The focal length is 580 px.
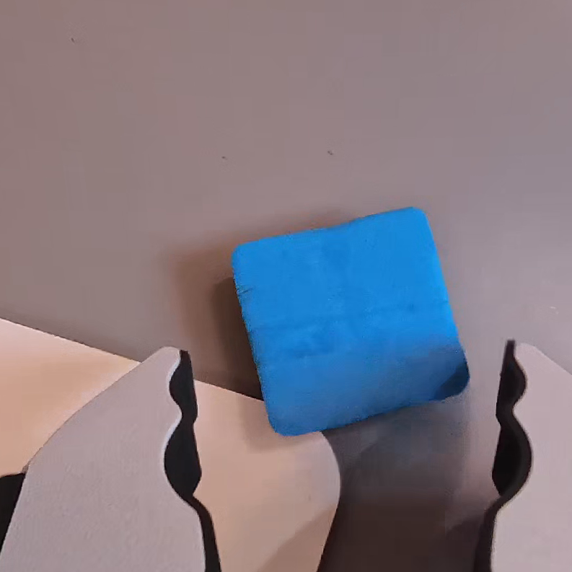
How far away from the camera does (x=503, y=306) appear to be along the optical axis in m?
0.160

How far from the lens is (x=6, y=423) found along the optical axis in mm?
164

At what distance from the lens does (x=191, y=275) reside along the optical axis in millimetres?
170

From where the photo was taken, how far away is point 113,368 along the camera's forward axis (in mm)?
165

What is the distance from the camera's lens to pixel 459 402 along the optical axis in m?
0.155

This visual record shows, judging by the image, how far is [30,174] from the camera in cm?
18.0
